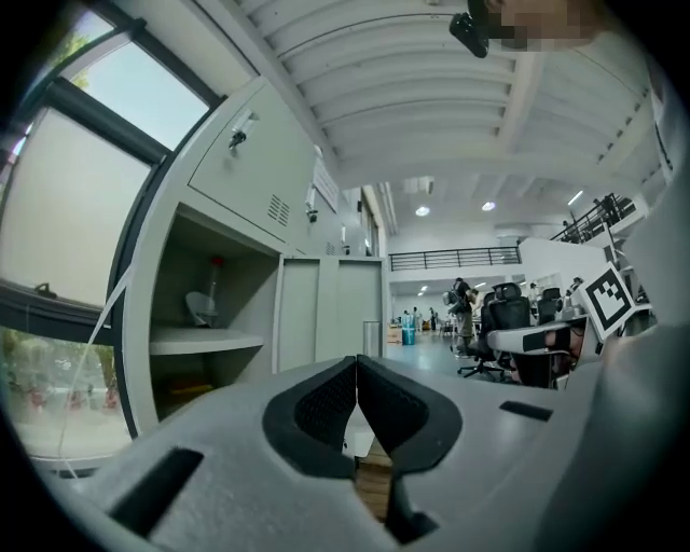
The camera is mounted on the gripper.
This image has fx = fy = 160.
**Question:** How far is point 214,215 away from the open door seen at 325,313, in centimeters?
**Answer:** I get 28.5 cm.

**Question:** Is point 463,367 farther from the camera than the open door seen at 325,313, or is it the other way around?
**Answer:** Point 463,367 lies farther out.

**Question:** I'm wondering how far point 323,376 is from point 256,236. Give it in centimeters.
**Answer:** It's about 31.7 cm.

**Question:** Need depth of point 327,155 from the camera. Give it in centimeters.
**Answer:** The camera is 142.4 cm from point 327,155.

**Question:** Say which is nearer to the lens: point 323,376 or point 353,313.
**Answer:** Point 323,376, by the look of it.

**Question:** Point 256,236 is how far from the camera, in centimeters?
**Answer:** Around 30.2 cm.

